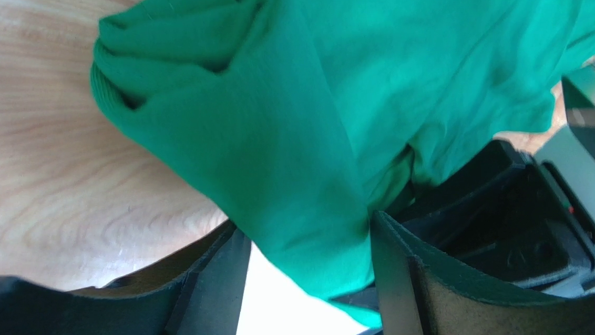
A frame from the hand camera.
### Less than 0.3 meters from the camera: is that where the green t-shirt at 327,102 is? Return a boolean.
true

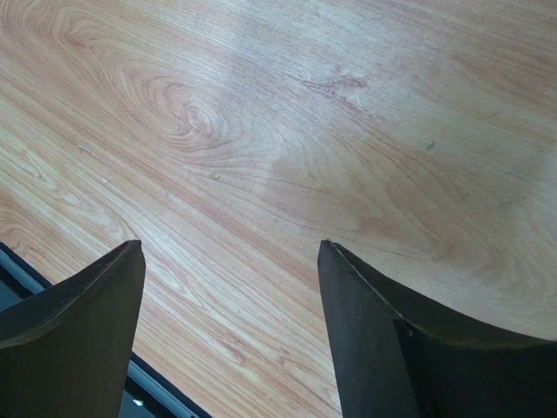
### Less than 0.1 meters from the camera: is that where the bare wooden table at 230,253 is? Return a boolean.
false

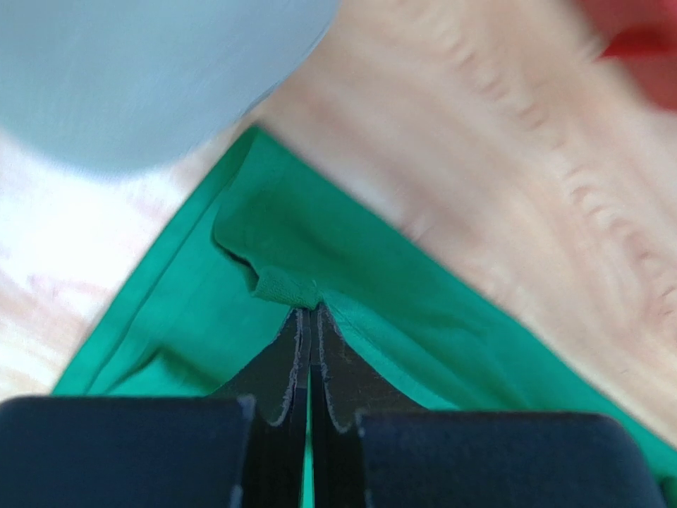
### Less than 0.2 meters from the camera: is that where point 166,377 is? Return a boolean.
false

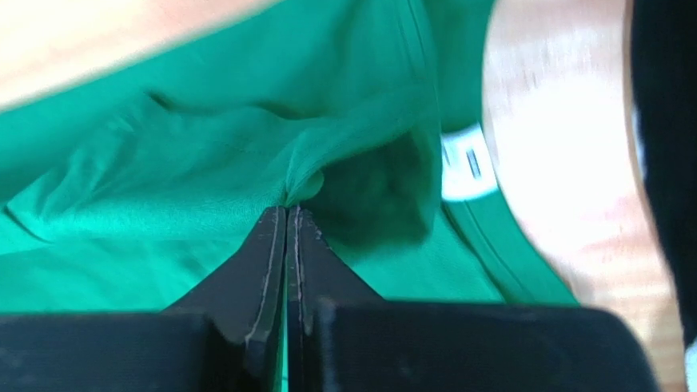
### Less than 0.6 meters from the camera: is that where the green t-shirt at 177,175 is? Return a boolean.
true

